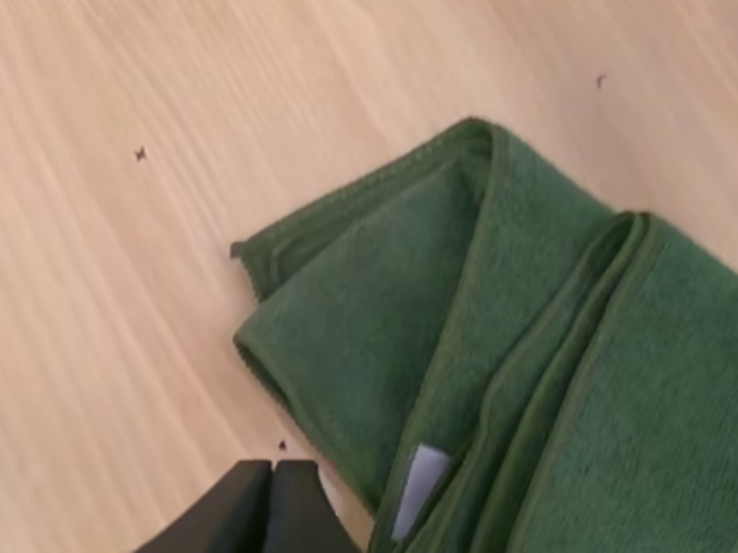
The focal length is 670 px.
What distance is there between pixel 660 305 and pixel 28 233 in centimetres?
22.9

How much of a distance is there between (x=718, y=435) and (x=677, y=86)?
18.4 centimetres

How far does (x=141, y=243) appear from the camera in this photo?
9.46 inches

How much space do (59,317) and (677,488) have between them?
8.69 inches

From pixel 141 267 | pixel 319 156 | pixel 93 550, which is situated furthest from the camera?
pixel 319 156

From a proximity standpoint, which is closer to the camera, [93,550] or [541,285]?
[93,550]

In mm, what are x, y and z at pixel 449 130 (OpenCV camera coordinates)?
(33, -60, 280)

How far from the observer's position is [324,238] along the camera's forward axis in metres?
0.252

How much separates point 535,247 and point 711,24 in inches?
7.75

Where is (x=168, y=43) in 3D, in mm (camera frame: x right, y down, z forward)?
(-81, -94, 270)

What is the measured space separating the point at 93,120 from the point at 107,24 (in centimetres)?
4.4

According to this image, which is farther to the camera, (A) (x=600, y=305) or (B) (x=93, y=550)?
(A) (x=600, y=305)

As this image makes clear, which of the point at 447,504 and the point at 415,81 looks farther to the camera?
the point at 415,81

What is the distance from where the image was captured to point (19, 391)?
8.38 inches

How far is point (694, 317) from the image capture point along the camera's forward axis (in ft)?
0.812

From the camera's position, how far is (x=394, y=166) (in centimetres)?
27.2

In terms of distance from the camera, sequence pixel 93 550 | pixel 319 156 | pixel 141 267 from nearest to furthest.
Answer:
pixel 93 550 → pixel 141 267 → pixel 319 156

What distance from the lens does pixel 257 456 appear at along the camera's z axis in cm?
22.7

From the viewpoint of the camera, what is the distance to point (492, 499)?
22.0 centimetres

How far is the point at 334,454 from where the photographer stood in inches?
8.82

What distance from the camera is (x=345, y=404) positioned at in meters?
0.227

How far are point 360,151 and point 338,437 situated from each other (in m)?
0.119

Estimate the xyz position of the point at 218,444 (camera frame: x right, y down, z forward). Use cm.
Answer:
(-5.2, 5.8, 22.5)
